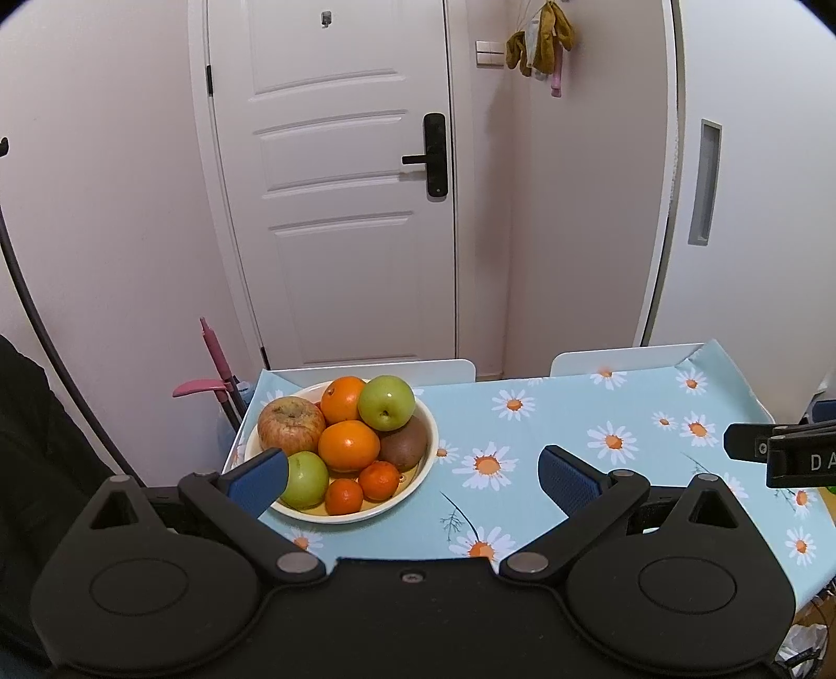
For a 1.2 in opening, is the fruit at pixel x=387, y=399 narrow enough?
no

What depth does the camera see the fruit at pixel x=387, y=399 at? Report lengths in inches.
14.3 in

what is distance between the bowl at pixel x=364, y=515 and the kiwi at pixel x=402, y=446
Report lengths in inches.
3.3 in

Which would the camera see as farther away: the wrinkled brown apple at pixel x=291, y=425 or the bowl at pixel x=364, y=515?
the wrinkled brown apple

